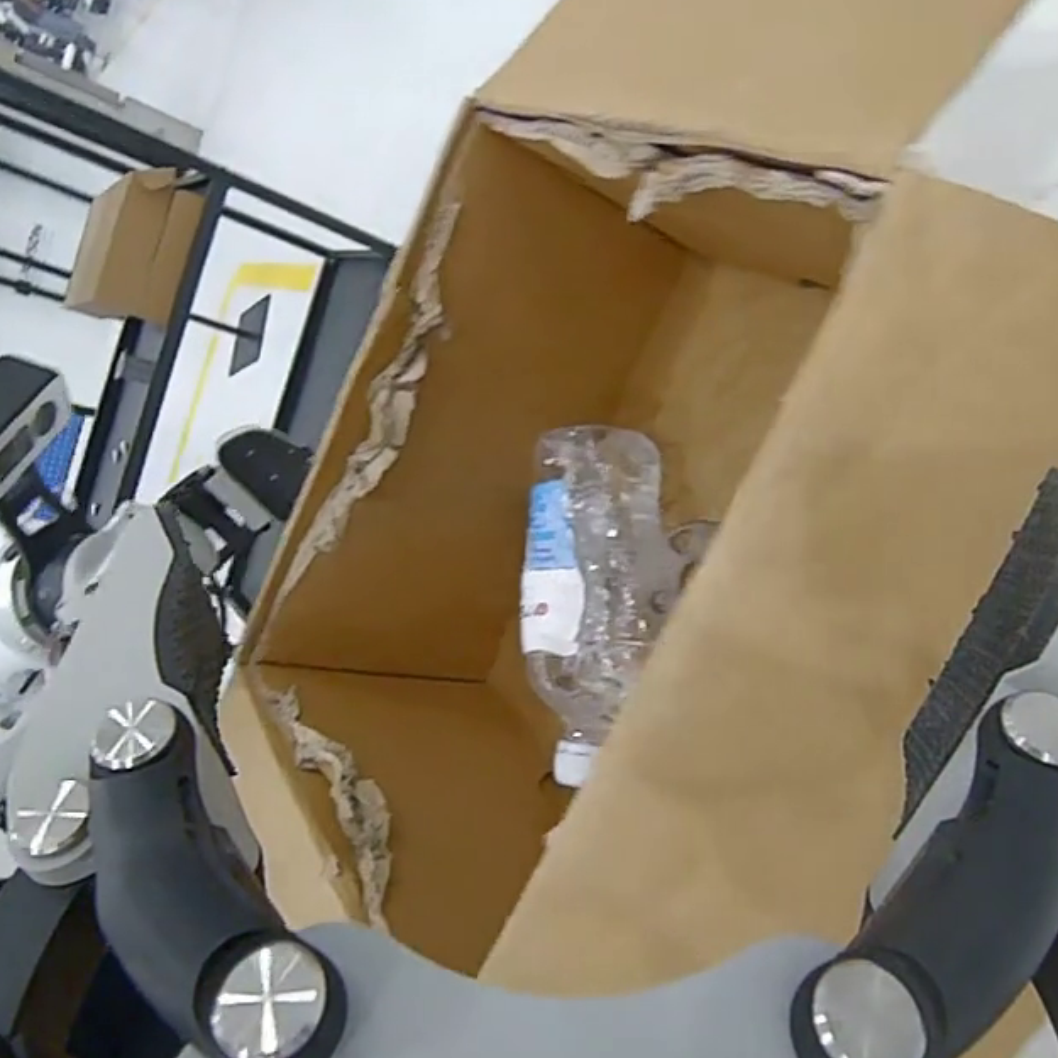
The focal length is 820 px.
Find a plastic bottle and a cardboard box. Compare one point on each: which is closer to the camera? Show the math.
Plastic bottle: at (606, 573), depth ≈ 40.0 cm
Cardboard box: at (139, 231), depth ≈ 118.8 cm
Compare the depths: 40.0 < 118.8
Closer: plastic bottle
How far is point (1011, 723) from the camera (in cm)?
7.4
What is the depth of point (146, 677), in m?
0.092
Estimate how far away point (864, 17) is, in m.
0.233
